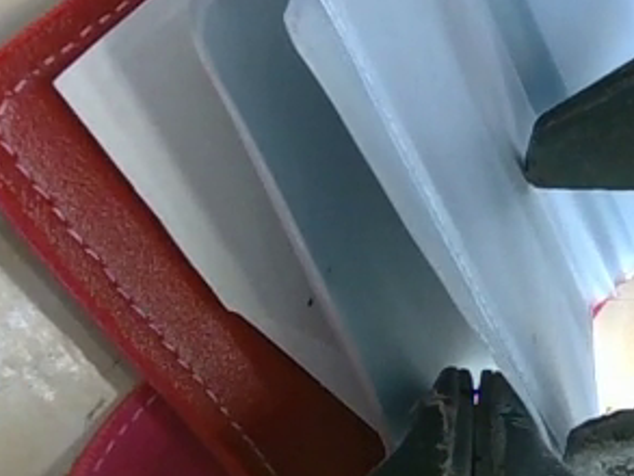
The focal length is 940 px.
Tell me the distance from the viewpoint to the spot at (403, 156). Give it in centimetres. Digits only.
11.6
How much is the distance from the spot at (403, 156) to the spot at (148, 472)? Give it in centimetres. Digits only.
5.0
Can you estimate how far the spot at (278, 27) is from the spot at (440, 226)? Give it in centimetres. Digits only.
3.4
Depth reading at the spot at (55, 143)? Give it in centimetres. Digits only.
11.0
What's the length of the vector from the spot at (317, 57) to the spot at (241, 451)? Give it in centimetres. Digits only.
5.2
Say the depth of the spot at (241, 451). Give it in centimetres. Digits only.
12.6
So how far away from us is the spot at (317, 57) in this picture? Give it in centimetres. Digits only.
11.1
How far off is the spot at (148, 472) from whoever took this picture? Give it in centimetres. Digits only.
12.0
